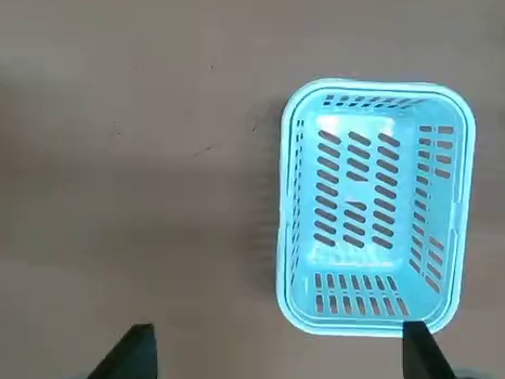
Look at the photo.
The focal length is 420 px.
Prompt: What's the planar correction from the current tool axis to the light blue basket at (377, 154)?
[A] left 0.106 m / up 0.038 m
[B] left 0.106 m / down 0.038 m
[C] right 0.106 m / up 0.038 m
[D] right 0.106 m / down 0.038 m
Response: [C]

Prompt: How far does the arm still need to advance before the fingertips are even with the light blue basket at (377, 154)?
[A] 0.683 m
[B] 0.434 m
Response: [B]

